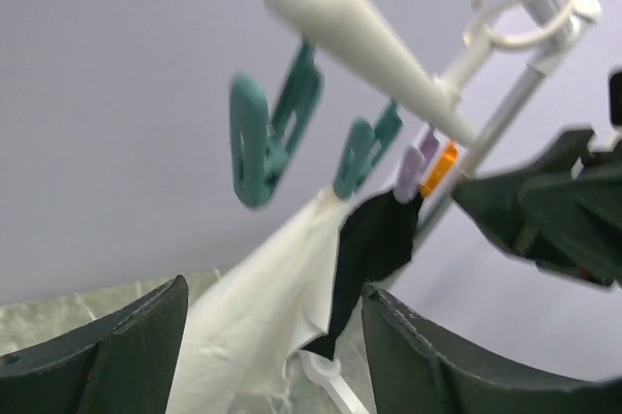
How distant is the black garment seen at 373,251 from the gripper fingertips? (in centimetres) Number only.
27.0
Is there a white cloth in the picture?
Yes, there is.
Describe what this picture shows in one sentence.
A white cloth and a black cloth hang from a white rail with colorful clothes pegs, with black gripper fingers at the bottom of the view and another dark gripper at the right.
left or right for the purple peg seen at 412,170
right
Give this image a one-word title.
Laundry
